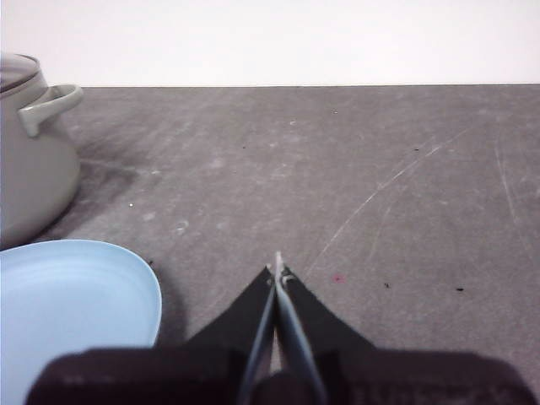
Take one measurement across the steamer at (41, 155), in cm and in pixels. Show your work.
Actual span ~ 15.0 cm
Opposite edges: (41, 71), (41, 229)
Span in the image = 229 - 71 = 158 px
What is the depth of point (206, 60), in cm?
75.9
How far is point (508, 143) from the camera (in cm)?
49.2
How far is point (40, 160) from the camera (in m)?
0.338
